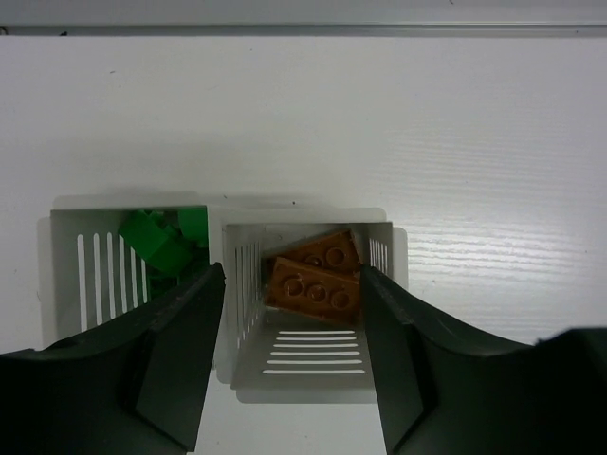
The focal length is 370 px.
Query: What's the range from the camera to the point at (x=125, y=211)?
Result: 21.6 centimetres
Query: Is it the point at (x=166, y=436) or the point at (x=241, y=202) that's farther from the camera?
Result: the point at (x=241, y=202)
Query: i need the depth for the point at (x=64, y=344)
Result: 7.3 centimetres
